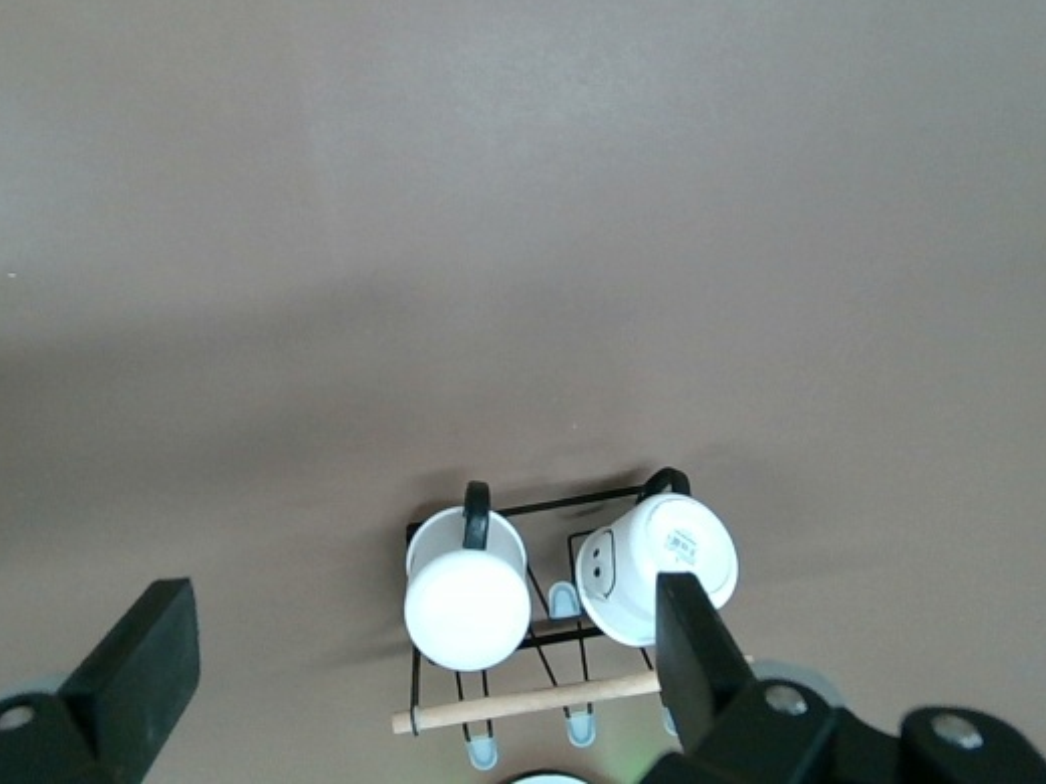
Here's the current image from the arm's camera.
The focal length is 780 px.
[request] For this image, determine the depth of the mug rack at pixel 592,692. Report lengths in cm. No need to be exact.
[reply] 53 centimeters
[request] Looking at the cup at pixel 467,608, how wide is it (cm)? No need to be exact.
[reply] 8 centimeters
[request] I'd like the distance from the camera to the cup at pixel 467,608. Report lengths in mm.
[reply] 532 millimeters
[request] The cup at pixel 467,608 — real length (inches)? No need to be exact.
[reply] 5 inches
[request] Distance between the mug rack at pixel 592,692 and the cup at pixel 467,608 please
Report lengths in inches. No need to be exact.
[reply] 4 inches
